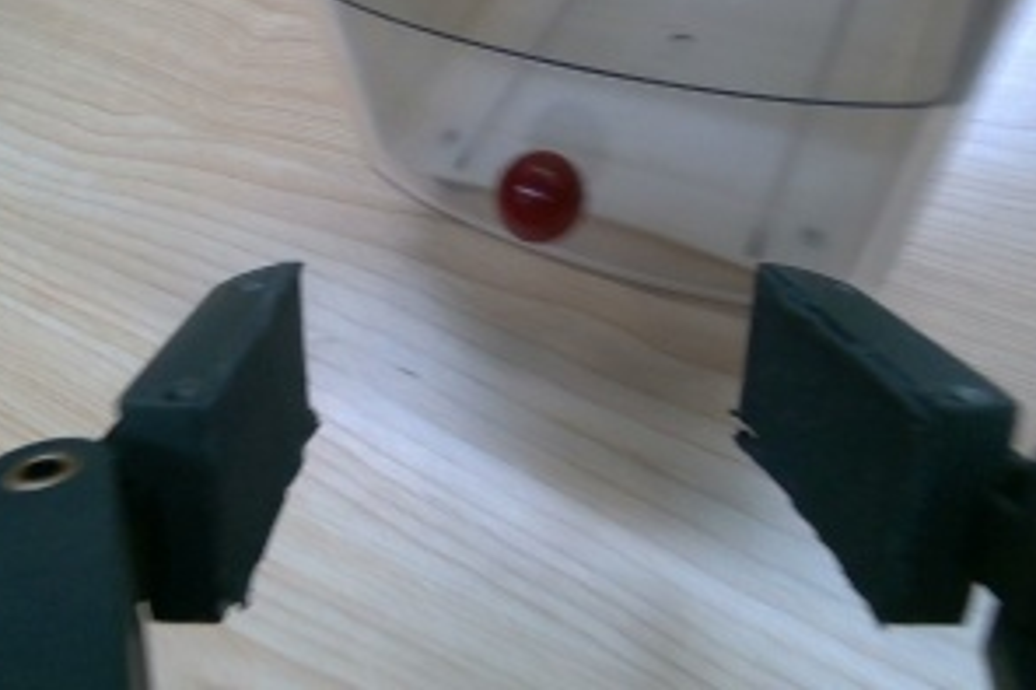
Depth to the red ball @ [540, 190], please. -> 0.18 m
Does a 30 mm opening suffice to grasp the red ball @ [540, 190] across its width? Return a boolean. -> True
